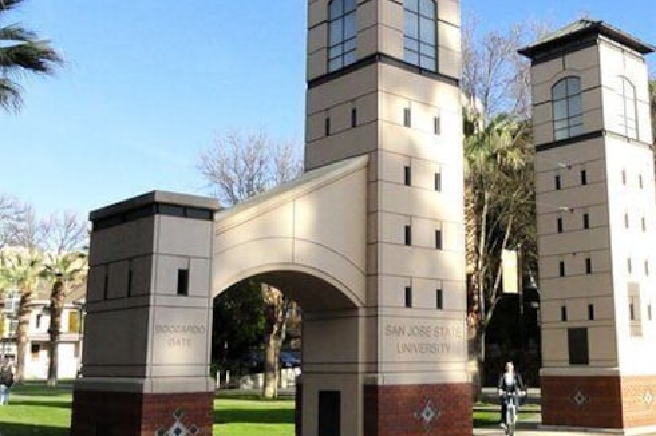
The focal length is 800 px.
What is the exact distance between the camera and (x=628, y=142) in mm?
22047

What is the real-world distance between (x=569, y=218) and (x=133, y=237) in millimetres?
13248

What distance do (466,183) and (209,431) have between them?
769 inches

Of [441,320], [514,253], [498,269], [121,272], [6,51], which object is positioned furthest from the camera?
[498,269]

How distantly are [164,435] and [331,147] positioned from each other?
6931 millimetres

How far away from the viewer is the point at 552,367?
21.8 metres

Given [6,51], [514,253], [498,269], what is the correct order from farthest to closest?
[498,269], [514,253], [6,51]

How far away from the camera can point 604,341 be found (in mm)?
20503

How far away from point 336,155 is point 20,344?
4649cm

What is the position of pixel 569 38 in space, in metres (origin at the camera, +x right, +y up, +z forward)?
(6.99, 5.22, 22.42)

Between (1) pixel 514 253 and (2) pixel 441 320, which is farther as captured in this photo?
(1) pixel 514 253

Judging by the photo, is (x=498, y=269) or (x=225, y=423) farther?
(x=498, y=269)

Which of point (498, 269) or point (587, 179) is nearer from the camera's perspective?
point (587, 179)

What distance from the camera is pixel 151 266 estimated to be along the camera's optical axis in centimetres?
1240

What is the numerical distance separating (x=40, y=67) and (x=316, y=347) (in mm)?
9574

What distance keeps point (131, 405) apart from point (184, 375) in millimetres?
839

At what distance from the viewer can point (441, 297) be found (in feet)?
52.8

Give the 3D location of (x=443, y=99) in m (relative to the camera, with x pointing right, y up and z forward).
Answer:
(2.48, 2.54, 16.87)

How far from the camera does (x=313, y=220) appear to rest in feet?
48.0

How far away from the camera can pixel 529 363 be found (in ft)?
155

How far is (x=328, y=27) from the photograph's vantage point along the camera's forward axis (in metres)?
17.2

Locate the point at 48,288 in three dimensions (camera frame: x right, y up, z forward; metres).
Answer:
(-26.28, -6.61, 79.75)

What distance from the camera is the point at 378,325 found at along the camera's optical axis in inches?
584
